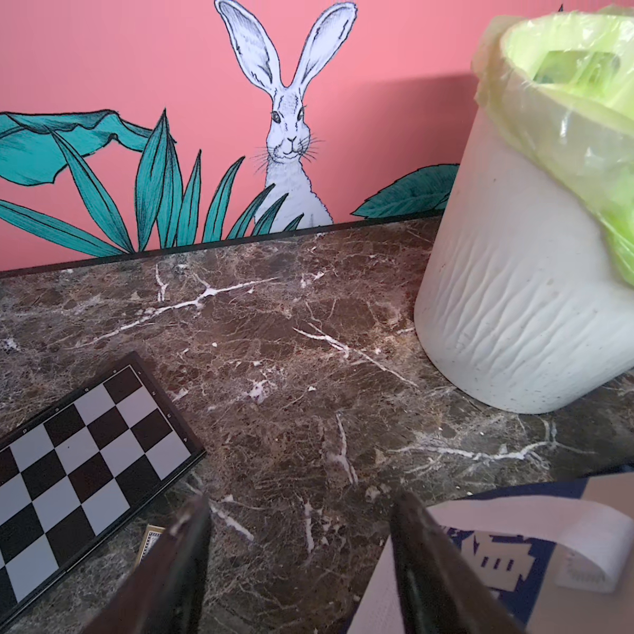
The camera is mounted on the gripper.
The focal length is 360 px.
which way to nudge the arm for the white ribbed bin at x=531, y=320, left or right right
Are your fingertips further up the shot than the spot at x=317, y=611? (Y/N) Y
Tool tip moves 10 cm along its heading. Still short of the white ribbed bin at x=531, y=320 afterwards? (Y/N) Y
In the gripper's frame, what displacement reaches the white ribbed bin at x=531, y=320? 20.3 cm to the right, 5.8 cm down, 20.5 cm forward
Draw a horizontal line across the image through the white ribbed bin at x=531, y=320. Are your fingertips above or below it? below
